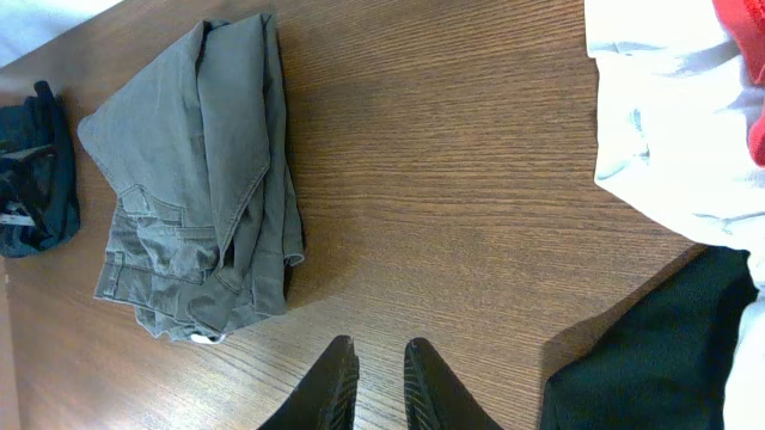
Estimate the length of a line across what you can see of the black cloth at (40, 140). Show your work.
Real span ≈ 25.6 cm
Edge pixels: (40, 81), (40, 251)
Span in the image = 251 - 81 = 170 px
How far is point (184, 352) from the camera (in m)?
0.452
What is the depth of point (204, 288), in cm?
32.7
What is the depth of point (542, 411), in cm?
23.3
